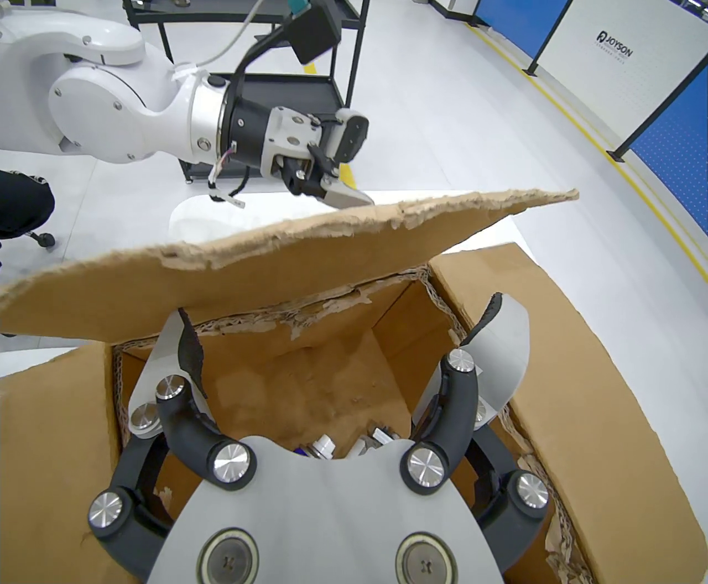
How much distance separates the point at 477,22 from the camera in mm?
2966

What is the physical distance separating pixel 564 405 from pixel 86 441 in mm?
305

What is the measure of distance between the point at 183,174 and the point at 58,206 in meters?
0.54

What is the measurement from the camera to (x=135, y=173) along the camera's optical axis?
125.5 cm

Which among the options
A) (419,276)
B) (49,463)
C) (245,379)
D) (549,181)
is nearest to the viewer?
(49,463)

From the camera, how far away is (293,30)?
18.6 centimetres

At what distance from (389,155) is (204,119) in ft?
5.15

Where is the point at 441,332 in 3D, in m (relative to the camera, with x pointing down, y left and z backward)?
(0.041, -0.090, -0.229)

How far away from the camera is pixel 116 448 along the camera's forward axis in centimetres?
14.3

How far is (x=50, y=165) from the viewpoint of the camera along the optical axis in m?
1.20

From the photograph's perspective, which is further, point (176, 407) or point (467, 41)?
point (467, 41)

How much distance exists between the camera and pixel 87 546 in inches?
4.71

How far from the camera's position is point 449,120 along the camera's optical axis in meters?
1.86

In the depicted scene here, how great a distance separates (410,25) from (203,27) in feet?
6.96

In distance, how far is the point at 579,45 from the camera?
2.05 metres

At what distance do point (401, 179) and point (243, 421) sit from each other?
4.931 ft

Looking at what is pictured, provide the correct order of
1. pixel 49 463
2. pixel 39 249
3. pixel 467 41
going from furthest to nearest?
1. pixel 467 41
2. pixel 39 249
3. pixel 49 463

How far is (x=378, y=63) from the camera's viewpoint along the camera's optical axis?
2.12 m

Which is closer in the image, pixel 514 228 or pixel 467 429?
pixel 467 429

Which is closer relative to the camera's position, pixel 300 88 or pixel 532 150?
pixel 300 88

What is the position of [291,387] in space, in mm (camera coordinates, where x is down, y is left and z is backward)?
(118, 53, -306)

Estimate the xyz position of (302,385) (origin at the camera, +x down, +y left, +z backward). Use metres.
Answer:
(0.117, 0.041, -0.308)

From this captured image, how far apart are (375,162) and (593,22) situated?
8.287ft
